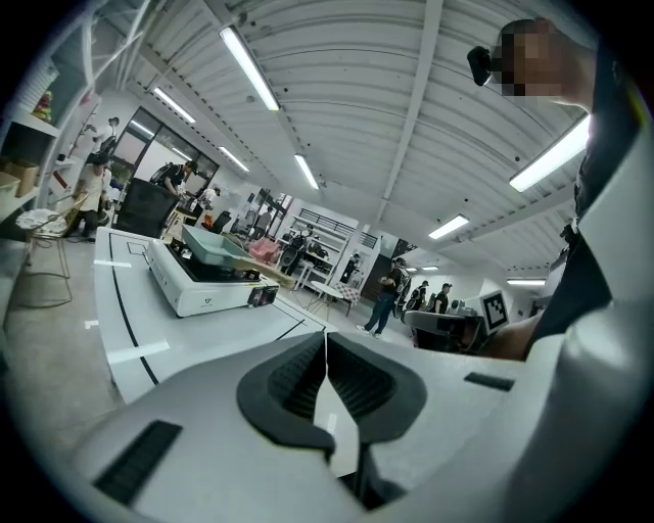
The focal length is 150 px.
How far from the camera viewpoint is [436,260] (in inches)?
190.37

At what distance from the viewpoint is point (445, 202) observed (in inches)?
93.30

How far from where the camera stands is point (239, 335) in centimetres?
28.6

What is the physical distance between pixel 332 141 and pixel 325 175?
48.59 inches

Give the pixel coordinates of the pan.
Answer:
[213, 243]

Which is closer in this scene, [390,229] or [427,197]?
[427,197]

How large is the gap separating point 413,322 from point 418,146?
237.1cm

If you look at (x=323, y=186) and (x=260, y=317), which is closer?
(x=260, y=317)

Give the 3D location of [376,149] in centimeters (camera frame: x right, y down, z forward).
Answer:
(78.1, -168.5, 205.5)

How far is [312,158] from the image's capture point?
118.93 inches

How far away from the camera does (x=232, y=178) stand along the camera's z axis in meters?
4.521

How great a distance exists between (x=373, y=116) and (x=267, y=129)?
7.106 feet

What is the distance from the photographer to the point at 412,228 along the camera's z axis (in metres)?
4.028

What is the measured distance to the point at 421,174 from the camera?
6.769ft

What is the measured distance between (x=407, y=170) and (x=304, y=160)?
5.974ft

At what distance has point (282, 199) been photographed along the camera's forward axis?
4.835m

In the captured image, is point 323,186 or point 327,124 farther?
point 323,186

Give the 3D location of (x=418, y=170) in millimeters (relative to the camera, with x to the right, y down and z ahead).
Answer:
(1442, -1374, 2018)
